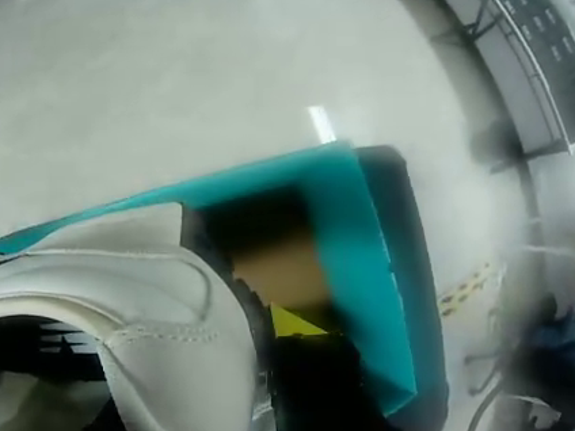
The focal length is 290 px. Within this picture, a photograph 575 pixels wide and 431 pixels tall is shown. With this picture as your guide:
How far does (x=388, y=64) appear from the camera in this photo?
1.550 m

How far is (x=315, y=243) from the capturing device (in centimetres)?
38.6

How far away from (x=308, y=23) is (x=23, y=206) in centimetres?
177.2

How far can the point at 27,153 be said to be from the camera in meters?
0.858

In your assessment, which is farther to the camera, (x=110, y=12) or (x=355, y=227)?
(x=110, y=12)

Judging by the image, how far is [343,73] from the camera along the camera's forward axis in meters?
1.423

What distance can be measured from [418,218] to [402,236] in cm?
5.0

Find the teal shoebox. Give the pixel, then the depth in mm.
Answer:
[365, 237], 272 mm

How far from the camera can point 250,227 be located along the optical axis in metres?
0.364

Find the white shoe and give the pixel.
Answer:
[94,332]

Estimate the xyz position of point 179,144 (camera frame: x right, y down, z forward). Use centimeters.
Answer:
(-44.6, -29.7, 110.6)

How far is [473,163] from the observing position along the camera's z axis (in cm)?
168.9

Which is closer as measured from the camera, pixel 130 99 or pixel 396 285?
pixel 396 285

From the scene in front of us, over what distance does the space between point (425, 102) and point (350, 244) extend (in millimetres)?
1722

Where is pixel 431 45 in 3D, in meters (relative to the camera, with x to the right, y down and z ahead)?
(1.191, -1.292, 1.751)

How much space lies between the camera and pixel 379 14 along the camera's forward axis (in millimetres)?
1621

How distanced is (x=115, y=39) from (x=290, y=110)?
3.187 feet

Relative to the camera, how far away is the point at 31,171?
33.94 inches
